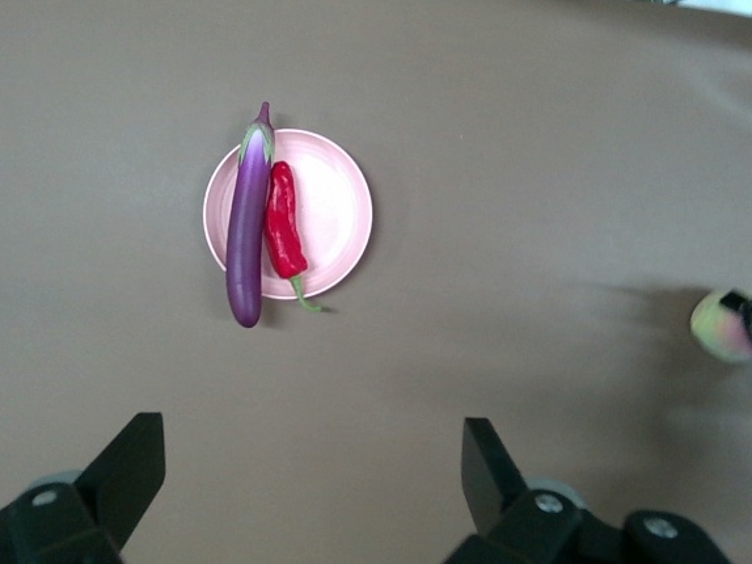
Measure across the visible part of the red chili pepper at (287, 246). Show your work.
True span ≈ 15.4 cm
Opposite edges: (271, 170), (299, 300)
Apparent span = √((299 - 271)² + (300 - 170)²) = 133 px
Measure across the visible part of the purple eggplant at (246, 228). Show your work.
True span ≈ 22.6 cm
Opposite edges: (239, 322), (256, 118)
Apparent span = √((256 - 239)² + (322 - 118)²) = 205 px
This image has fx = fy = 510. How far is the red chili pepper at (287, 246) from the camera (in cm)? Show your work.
Depth = focal length · true span / apparent span = 510 · 15.4 / 133 = 59.1 cm
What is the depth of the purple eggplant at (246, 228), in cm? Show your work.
Depth = focal length · true span / apparent span = 510 · 22.6 / 205 = 56.2 cm
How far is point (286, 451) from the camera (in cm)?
62.2
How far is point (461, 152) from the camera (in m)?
0.609
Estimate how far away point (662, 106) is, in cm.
59.8
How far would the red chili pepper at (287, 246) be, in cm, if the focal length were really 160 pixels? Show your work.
Depth = focal length · true span / apparent span = 160 · 15.4 / 133 = 18.5 cm
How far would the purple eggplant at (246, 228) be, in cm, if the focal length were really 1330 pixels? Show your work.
Depth = focal length · true span / apparent span = 1330 · 22.6 / 205 = 146.6 cm
